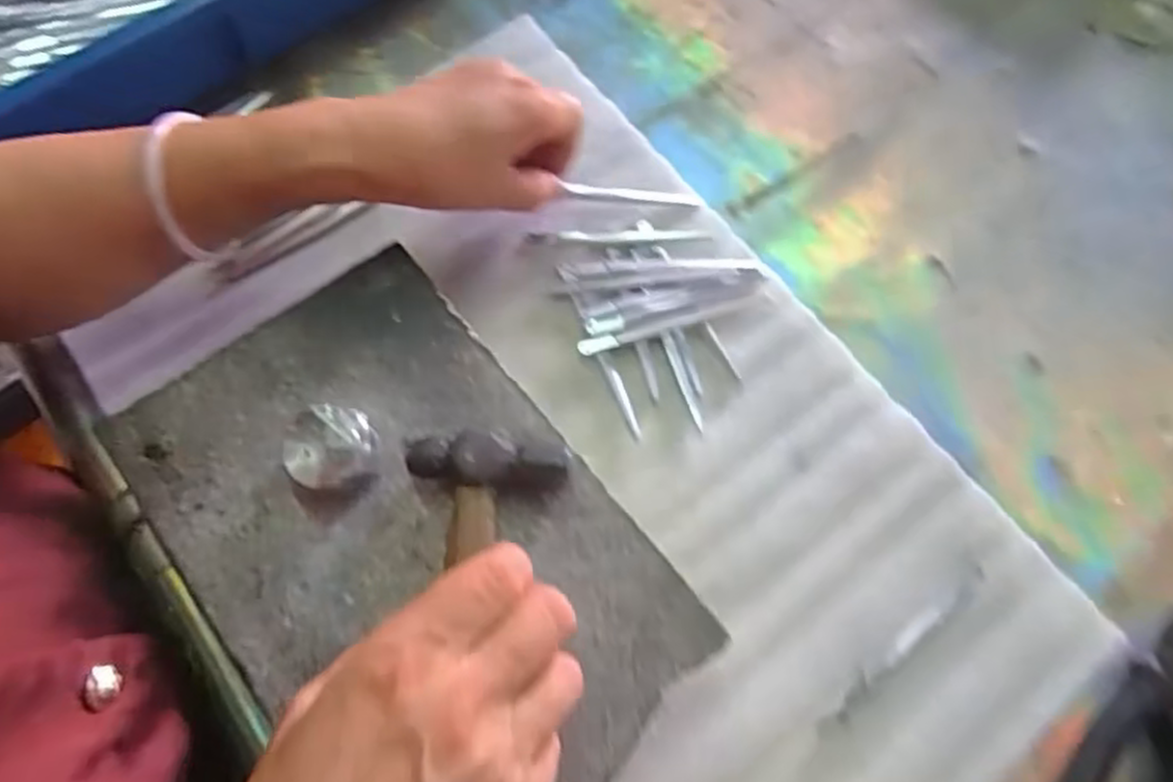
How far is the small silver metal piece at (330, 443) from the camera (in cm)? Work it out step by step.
Edge pixels: (282, 448), (378, 448)
Physical size ≈ 3.9 cm
Apparent size = 378 - 282 = 96 px
Focal length ≈ 760 px
Depth = focal length × physical size / apparent size = 760 × 3.9 / 96 = 30.9 cm
